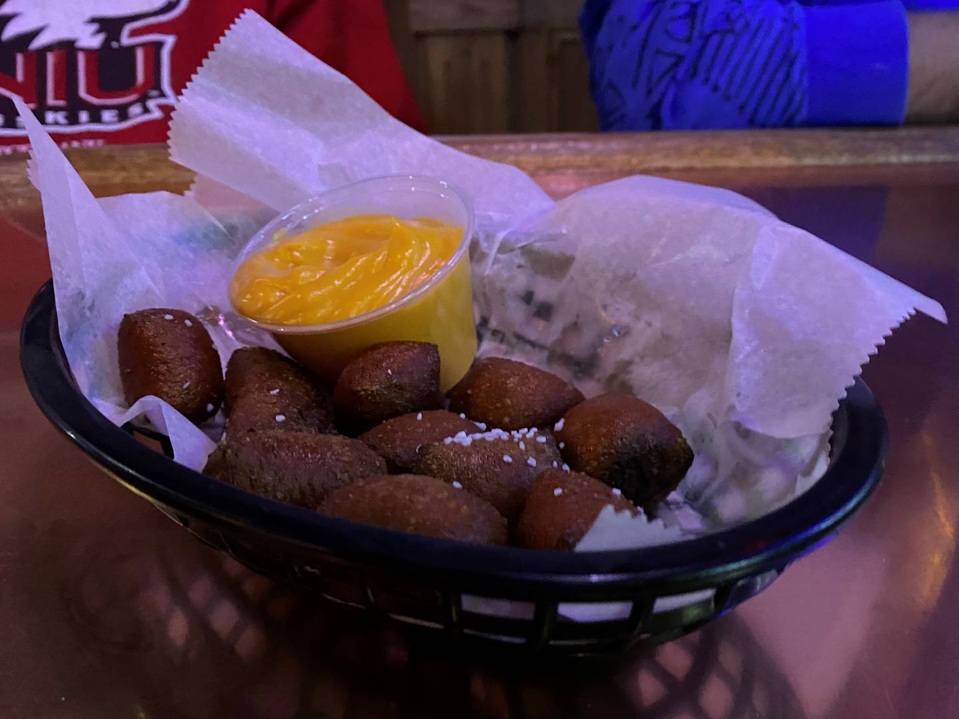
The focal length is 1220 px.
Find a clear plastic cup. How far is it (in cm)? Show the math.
Position in the image: (403, 313)
Edge pixels: (259, 231), (472, 313)
Span in pixels = √((472 - 259)² + (313 - 231)²) = 228 px
Actual span ≈ 7.2 cm
Distance from the camera = focal length · actual span / span in pixels = 1220 · 7.2 / 228 = 38.5 cm
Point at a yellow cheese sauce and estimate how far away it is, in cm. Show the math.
Position in the image: (341, 268)
Edge pixels: (232, 297), (460, 238)
Span in pixels = √((460 - 232)² + (297 - 238)²) = 236 px
Actual span ≈ 7.3 cm
Distance from the camera = focal length · actual span / span in pixels = 1220 · 7.3 / 236 = 37.7 cm
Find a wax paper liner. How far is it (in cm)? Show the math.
Position in the image: (531, 259)
Edge pixels: (34, 159), (940, 313)
Span in pixels = √((940 - 34)² + (313 - 159)²) = 919 px
Actual span ≈ 28.2 cm
Distance from the camera = focal length · actual span / span in pixels = 1220 · 28.2 / 919 = 37.4 cm
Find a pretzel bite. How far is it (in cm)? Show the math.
Position in the image: (417, 507)
Edge pixels: (329, 494), (505, 522)
Span in pixels = √((505 - 329)² + (522 - 494)²) = 178 px
Actual span ≈ 4.0 cm
Distance from the camera = focal length · actual span / span in pixels = 1220 · 4.0 / 178 = 27.4 cm
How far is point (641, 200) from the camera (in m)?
0.382
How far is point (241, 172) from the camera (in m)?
0.407
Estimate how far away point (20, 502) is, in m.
0.329
